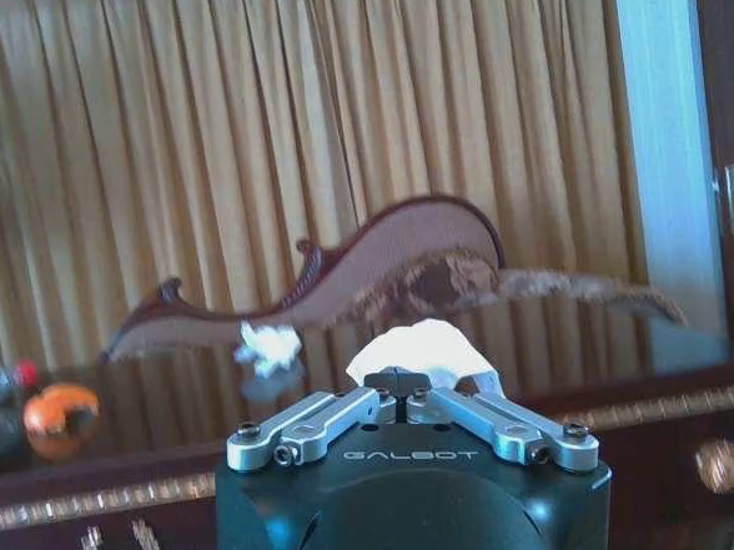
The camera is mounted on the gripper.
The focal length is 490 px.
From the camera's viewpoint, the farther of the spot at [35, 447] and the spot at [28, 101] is the spot at [28, 101].
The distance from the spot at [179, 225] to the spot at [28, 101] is 0.94 metres.
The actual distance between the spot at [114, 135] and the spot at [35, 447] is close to 2.34 metres.
